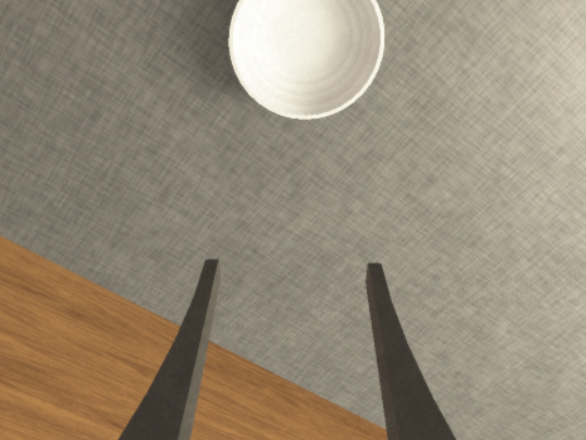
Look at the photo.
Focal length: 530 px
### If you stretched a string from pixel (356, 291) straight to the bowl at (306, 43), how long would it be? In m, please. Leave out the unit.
0.261

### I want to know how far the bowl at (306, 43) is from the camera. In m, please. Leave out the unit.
0.418

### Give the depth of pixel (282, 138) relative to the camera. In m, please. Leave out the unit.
0.463

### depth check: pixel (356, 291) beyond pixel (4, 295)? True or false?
false

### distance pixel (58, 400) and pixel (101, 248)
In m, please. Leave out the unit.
1.540

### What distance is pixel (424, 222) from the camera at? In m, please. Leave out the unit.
0.515

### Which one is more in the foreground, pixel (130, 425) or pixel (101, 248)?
pixel (130, 425)

